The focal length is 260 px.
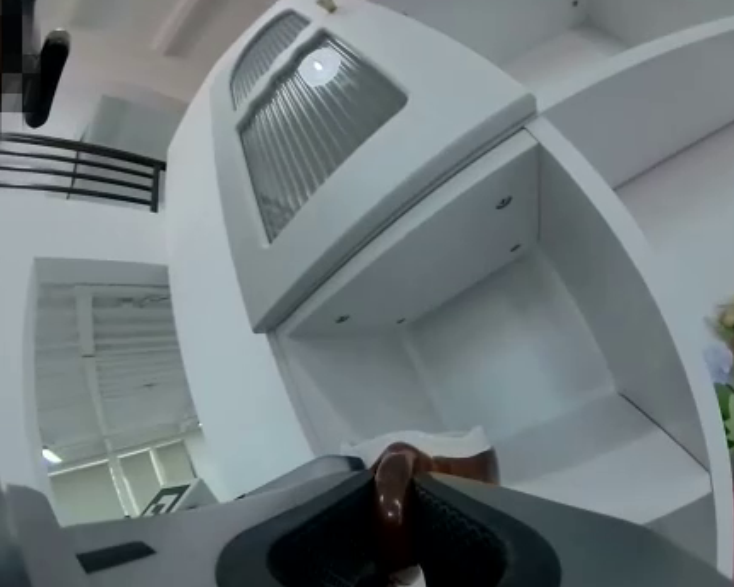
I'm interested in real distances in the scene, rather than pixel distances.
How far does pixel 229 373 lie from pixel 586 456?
3.344 ft

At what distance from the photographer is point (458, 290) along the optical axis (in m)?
0.38

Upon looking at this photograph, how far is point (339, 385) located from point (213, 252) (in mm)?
991

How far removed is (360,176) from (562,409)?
1.263ft

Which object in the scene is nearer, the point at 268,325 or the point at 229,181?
the point at 268,325

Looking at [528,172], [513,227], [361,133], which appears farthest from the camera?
[513,227]

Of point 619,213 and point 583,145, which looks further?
point 583,145

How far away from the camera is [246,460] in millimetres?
798

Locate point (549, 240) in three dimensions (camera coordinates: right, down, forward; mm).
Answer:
(204, -68, 253)

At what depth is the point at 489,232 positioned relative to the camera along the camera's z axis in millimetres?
230

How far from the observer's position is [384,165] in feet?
0.59

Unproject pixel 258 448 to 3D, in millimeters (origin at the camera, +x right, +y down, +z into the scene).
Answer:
(-383, 502, 746)

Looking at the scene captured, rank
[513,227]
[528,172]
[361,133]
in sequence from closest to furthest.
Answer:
[528,172], [361,133], [513,227]

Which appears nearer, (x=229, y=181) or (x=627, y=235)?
(x=627, y=235)

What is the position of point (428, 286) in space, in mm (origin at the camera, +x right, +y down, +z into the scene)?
(72, -9, 302)

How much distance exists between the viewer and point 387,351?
0.37 meters

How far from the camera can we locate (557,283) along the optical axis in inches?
12.06

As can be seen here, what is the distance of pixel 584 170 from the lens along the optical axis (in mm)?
117

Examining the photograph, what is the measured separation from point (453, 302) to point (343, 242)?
25.9cm

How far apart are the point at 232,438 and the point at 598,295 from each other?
1148 mm

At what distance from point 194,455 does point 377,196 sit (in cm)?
576.4

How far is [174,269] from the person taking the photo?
4.486ft

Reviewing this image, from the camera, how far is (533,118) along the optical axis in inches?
5.30
